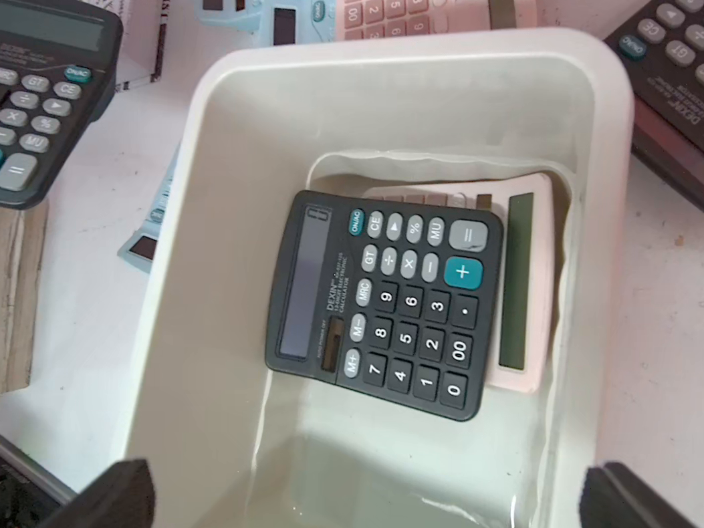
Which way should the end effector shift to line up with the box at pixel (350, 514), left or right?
left

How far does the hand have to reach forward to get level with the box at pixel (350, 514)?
5.5 in

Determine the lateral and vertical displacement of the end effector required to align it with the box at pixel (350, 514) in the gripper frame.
left: 0.8 in, down: 8.7 in

